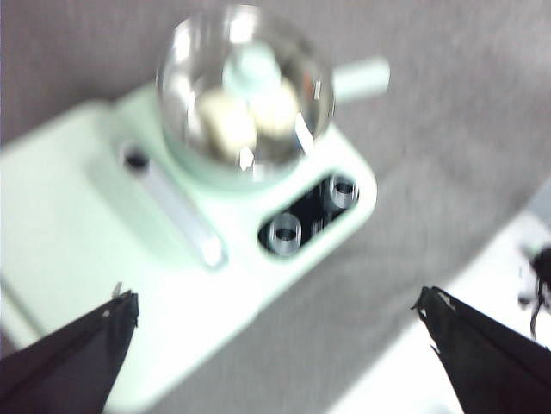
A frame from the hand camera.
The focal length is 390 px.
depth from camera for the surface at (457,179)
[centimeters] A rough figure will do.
About 54 cm
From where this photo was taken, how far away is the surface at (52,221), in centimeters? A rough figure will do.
About 34 cm
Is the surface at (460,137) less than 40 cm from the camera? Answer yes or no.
No
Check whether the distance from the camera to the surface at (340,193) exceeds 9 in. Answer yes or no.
Yes
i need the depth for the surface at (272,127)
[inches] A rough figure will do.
About 15 in
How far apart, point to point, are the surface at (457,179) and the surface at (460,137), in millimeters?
About 64 mm
